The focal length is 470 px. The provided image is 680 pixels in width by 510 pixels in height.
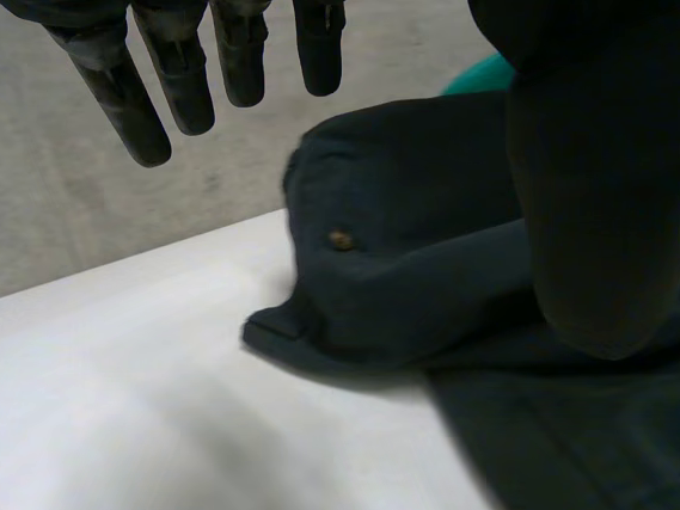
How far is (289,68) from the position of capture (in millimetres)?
790

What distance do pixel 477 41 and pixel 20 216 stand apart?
96.5 cm

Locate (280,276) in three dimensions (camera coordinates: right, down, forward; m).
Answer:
(-0.061, 0.022, 0.482)

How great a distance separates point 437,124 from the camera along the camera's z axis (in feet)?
1.056

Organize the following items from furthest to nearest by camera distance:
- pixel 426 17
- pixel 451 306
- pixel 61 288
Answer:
pixel 426 17 > pixel 61 288 > pixel 451 306

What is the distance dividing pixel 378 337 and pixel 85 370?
236 millimetres

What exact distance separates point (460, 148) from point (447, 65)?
2.626 ft

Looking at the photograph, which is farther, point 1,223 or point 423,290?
point 1,223

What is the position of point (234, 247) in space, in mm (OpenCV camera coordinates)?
(-139, -9, 620)

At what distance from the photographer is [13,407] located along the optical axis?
0.320m

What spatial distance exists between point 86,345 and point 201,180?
1.249ft

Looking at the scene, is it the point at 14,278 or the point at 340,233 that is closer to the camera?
the point at 340,233

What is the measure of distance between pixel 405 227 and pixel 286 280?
0.638 feet

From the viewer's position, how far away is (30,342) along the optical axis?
42.3cm

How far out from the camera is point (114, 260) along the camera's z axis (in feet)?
2.167

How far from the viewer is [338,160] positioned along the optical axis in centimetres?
32.0

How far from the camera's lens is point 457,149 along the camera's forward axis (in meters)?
0.319

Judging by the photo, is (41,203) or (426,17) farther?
(426,17)

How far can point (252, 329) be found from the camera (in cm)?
33.6

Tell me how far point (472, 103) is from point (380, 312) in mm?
163

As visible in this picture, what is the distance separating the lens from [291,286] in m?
0.451

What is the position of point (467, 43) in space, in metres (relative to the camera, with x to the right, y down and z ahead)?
(0.284, -0.470, 1.055)

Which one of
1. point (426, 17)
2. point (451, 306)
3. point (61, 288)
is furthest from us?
point (426, 17)
